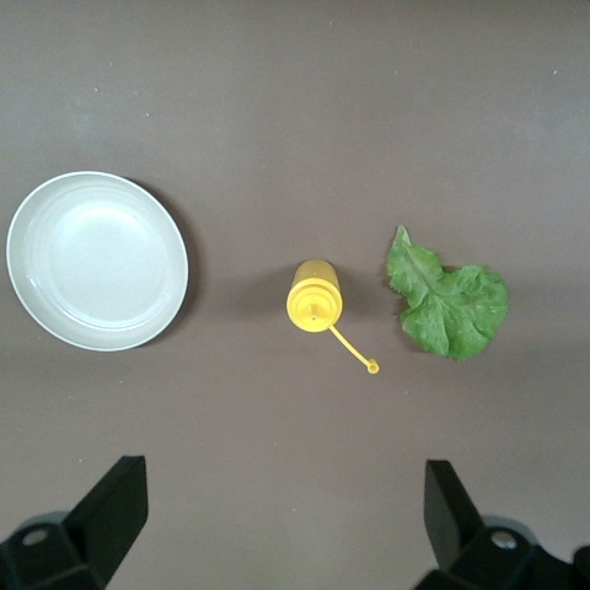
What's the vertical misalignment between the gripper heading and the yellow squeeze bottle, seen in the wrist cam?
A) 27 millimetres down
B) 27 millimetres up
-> B
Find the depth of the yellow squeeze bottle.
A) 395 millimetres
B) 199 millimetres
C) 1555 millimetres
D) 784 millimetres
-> A
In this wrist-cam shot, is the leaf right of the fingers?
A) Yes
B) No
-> A
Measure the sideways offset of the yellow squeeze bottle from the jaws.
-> 7 millimetres right.
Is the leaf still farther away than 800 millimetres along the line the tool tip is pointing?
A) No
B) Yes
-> A
